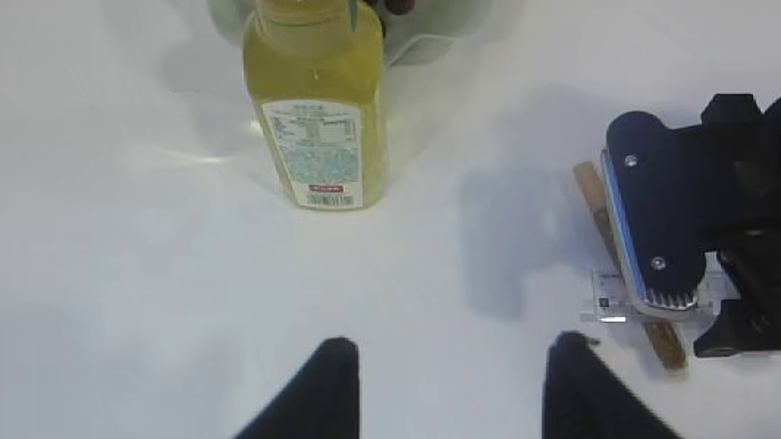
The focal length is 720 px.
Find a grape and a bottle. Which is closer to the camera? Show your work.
Grape: at (401, 0), depth ≈ 43.6 cm
Bottle: at (313, 40), depth ≈ 29.1 cm
Comparison: 29.1 < 43.6
Closer to the camera: bottle
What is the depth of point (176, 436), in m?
0.372
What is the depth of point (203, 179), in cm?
43.1
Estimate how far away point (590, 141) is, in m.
0.455
